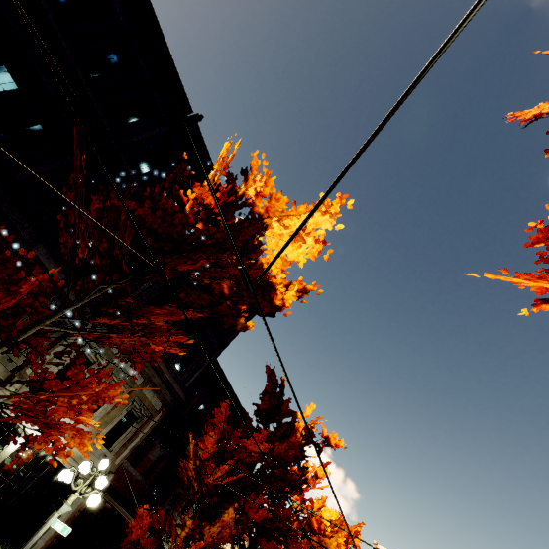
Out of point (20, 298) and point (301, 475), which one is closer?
point (20, 298)

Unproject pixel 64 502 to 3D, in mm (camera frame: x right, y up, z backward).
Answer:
(-4788, -5213, -7293)

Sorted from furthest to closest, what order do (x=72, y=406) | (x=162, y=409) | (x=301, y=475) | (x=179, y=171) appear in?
(x=301, y=475) → (x=162, y=409) → (x=179, y=171) → (x=72, y=406)

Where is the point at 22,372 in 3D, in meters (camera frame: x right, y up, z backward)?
(-7.58, -2.93, -9.66)

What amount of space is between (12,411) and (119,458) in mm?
7254

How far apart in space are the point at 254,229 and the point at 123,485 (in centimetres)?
1231

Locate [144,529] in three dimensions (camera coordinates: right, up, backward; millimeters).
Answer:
(-4308, -8428, -10496)

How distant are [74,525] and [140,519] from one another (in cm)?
318

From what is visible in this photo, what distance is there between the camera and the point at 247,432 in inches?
535

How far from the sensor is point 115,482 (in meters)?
12.6

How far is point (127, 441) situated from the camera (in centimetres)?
1257

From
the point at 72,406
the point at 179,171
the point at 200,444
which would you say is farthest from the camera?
the point at 200,444

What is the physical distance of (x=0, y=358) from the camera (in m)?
9.63

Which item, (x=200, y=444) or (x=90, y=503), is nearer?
(x=90, y=503)

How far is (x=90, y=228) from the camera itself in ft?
28.9

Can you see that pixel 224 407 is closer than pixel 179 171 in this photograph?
No

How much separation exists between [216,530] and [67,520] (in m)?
5.17

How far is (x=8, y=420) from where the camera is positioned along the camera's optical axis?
534cm

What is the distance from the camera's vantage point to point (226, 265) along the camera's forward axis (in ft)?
24.3

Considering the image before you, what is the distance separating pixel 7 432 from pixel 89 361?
2.80 meters

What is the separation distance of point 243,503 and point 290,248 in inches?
377

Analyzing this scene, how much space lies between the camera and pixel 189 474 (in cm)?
1150

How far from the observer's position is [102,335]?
748cm
